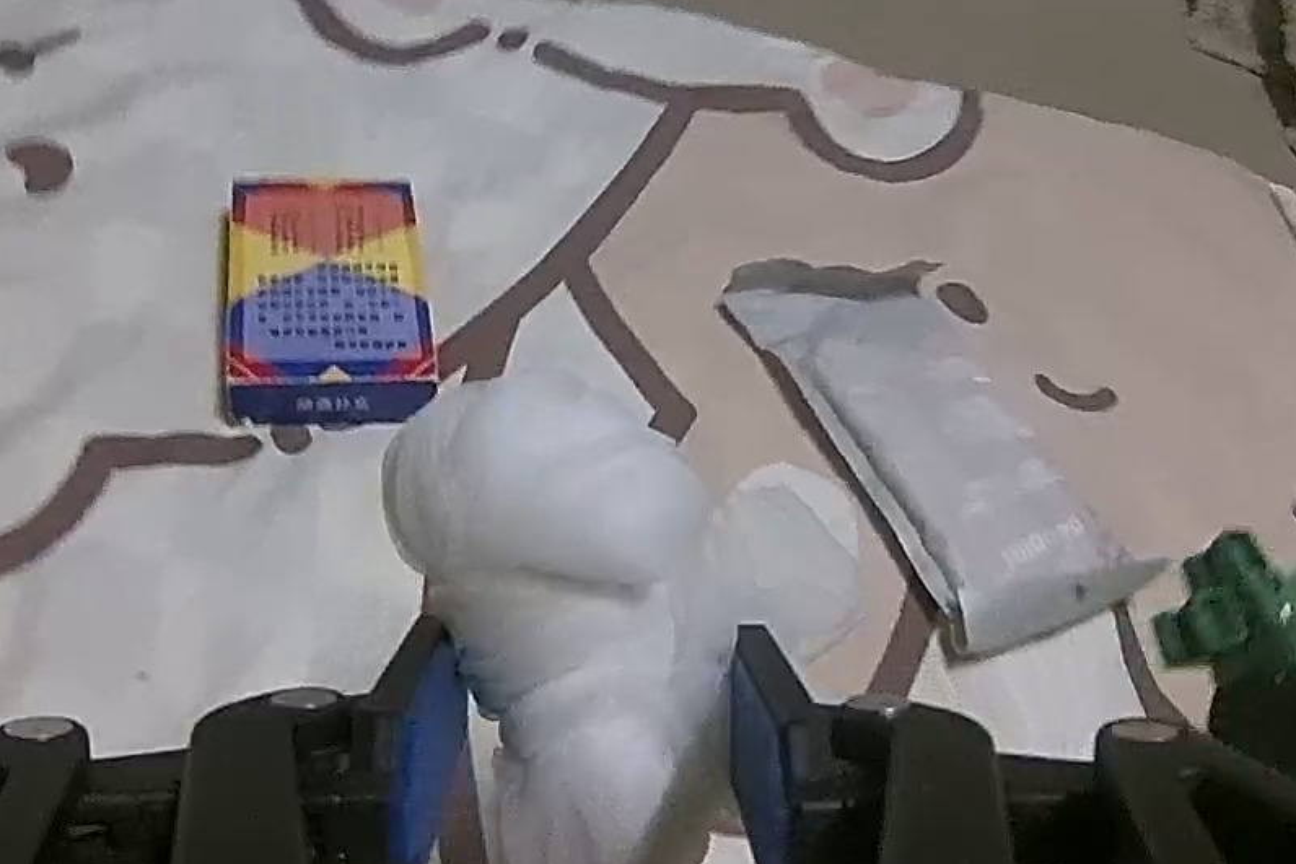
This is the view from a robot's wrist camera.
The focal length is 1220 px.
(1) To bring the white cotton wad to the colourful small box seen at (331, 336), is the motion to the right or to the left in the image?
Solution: left
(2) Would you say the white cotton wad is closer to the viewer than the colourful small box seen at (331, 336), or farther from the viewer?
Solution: closer
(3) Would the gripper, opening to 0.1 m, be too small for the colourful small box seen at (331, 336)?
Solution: No.
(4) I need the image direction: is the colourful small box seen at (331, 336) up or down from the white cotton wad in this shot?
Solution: up
